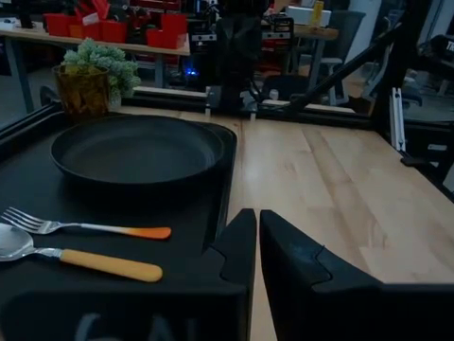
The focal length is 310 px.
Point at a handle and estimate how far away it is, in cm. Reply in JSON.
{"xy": [143, 271], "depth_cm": 28.1}
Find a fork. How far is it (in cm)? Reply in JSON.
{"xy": [38, 226], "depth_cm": 32.8}
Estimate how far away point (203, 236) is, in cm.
34.3
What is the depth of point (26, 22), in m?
2.228
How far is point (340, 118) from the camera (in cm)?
75.1
